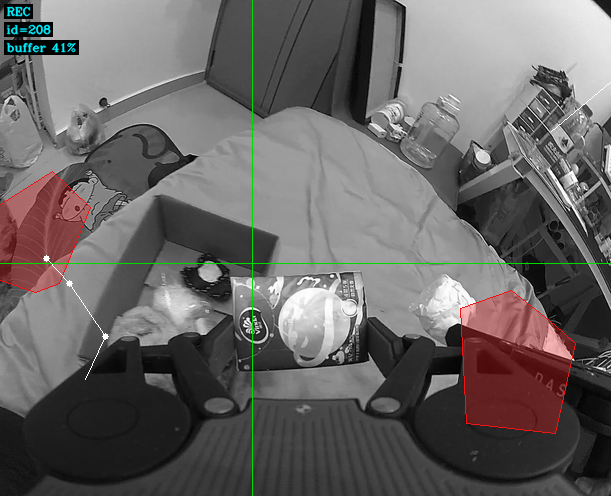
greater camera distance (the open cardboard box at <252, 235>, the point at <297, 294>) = The open cardboard box at <252, 235>.
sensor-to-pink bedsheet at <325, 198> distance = 48.1 cm.
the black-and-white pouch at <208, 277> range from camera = 32.6 cm.
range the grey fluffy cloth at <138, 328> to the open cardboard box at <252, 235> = 15.7 cm.
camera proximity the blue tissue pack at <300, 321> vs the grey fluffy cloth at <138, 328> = The blue tissue pack.
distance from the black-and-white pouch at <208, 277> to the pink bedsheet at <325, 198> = 24.8 cm.
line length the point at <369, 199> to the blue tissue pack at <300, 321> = 42.4 cm.
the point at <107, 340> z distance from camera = 23.6 cm.
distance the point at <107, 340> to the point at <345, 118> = 76.5 cm.
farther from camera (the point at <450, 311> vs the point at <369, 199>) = The point at <369, 199>.
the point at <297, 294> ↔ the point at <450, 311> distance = 11.3 cm.
